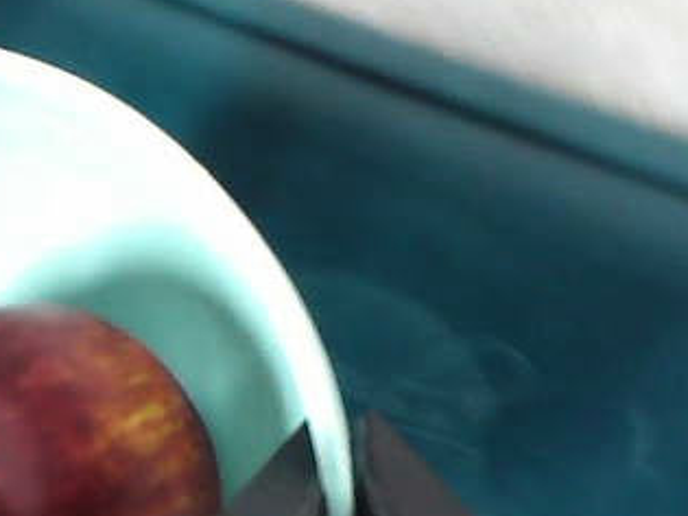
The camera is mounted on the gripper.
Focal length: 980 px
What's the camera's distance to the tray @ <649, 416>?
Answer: ~20.5 cm
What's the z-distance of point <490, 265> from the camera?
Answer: ~21.7 cm
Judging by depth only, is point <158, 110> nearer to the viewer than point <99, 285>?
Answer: no
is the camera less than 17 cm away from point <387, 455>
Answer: yes
